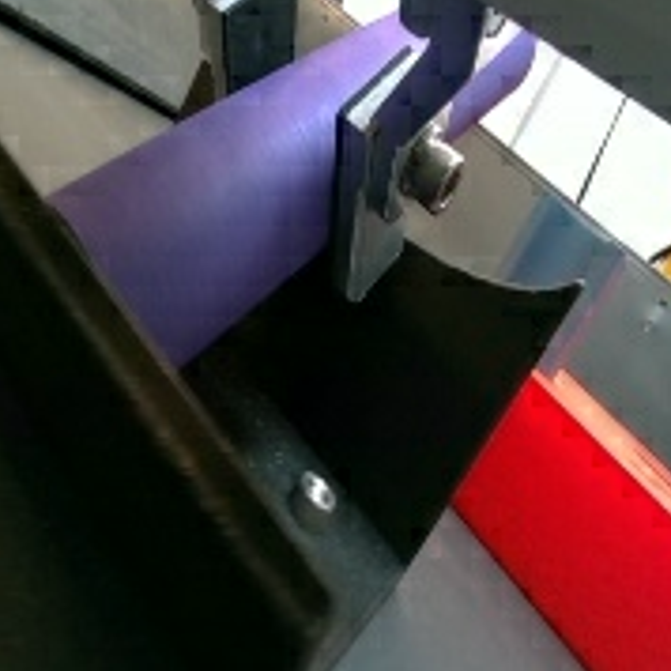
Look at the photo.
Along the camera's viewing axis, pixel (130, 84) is 14.8 in out.
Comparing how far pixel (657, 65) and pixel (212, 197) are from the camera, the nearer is pixel (657, 65).
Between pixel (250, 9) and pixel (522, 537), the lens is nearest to pixel (250, 9).
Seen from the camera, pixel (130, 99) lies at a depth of 14.6 in.
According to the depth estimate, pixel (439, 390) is 6.0 in from the camera.
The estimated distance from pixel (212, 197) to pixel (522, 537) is 6.6 in.
